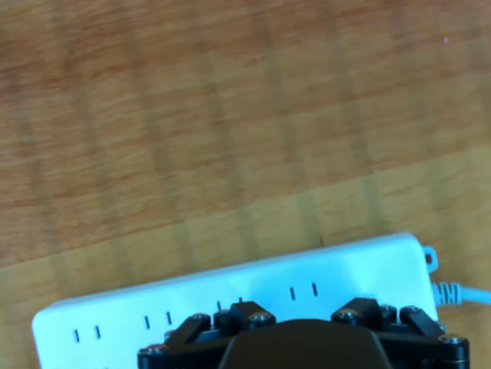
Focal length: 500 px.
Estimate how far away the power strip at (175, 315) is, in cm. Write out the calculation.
Physical span ≈ 22.4 cm
Endpoints: (35, 339), (428, 274)
Span in pixels = √((428 - 35)² + (339 - 274)²) = 398 px
Depth = focal length × physical span / span in pixels = 500 × 22.4 / 398 = 28.1 cm
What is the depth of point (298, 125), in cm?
29.8
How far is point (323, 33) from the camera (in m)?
0.295
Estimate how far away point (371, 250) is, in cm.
27.1
